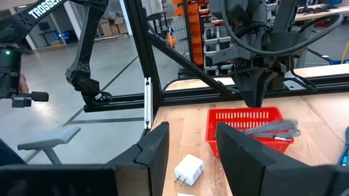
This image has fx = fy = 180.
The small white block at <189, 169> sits 0.244 m from the gripper's fingertips.
